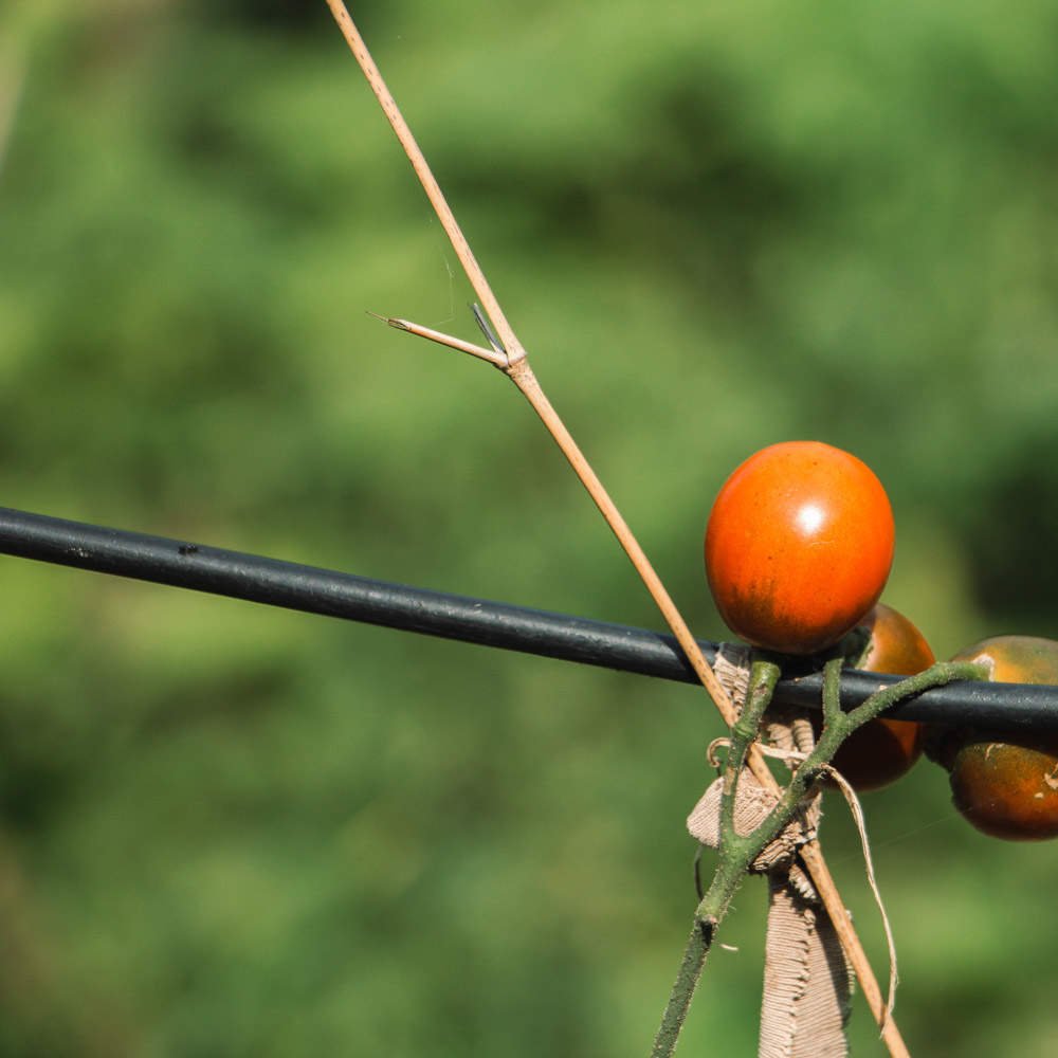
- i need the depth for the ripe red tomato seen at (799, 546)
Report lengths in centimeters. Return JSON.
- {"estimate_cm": 37.1}
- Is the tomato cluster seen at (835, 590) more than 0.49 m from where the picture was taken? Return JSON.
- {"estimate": false}
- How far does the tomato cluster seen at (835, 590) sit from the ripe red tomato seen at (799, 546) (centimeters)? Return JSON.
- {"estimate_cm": 1.0}
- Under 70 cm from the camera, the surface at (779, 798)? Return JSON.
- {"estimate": true}
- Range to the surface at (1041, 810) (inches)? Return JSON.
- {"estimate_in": 15.4}
